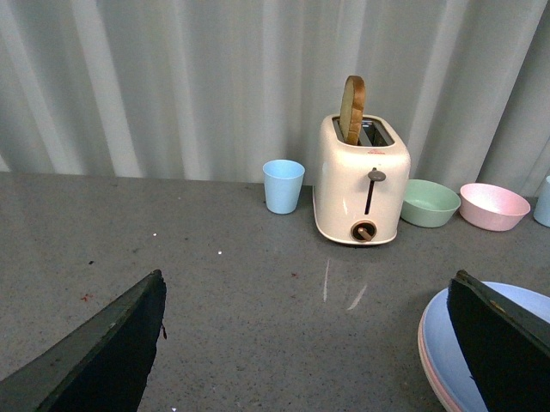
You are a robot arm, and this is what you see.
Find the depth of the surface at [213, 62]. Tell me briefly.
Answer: The depth is 0.654 m.
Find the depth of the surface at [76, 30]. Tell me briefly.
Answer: The depth is 0.615 m.
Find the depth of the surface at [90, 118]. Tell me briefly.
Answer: The depth is 0.725 m.
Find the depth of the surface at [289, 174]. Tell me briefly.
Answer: The depth is 0.669 m.
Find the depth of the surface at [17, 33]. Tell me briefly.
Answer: The depth is 0.600 m.
